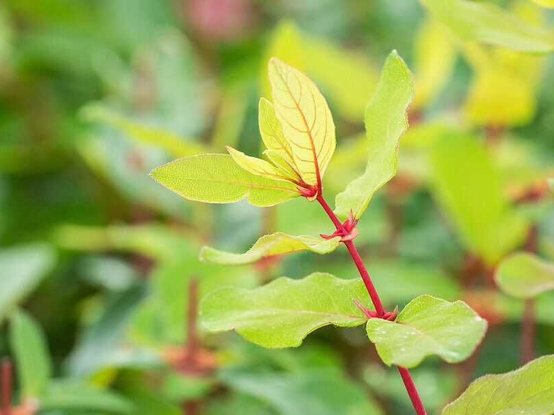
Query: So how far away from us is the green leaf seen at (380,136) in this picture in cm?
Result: 31.9 cm
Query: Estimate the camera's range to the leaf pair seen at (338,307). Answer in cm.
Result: 31.9 cm
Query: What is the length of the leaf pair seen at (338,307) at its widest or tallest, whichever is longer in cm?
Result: 8.9 cm
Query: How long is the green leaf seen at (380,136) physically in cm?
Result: 5.1 cm
